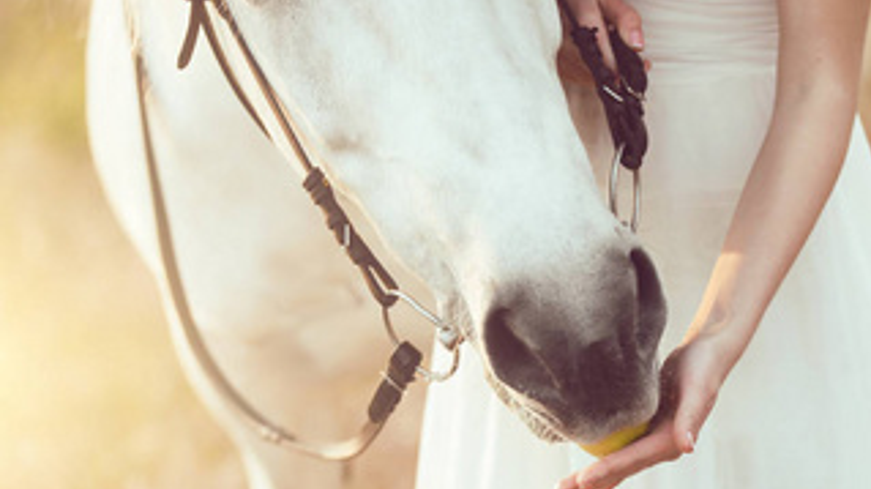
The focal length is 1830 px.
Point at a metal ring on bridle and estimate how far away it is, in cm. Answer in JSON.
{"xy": [440, 334], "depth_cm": 131.0}
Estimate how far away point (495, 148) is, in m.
1.196
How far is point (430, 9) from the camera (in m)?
1.211
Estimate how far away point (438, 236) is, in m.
1.241
